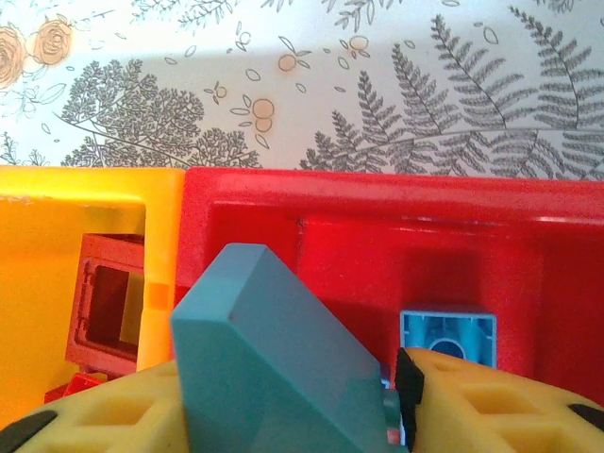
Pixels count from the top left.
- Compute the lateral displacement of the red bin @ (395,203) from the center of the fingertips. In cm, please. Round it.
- Best guess: 2 cm right.
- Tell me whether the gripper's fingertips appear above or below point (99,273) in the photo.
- The gripper's fingertips appear below point (99,273) in the photo.
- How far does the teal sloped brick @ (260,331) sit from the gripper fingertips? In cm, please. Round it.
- roughly 3 cm
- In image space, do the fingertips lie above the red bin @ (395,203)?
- No.
